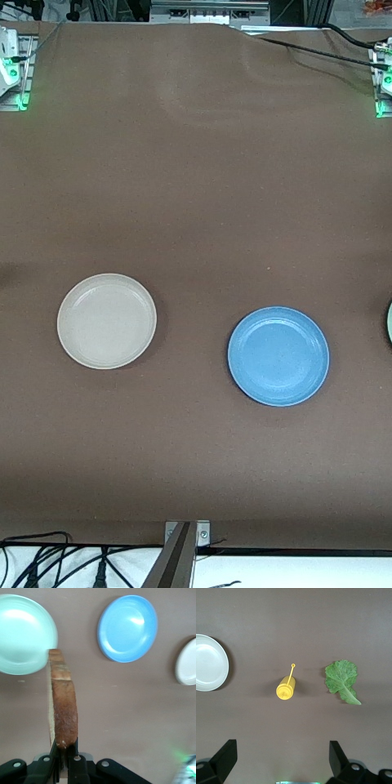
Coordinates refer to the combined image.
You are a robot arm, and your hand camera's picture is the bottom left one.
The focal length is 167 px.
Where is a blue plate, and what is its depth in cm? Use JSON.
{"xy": [128, 628], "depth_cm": 51.9}
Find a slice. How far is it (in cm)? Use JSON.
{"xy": [62, 704], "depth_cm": 12.8}
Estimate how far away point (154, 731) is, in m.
0.735
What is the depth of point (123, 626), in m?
0.511
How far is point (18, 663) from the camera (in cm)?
46.9
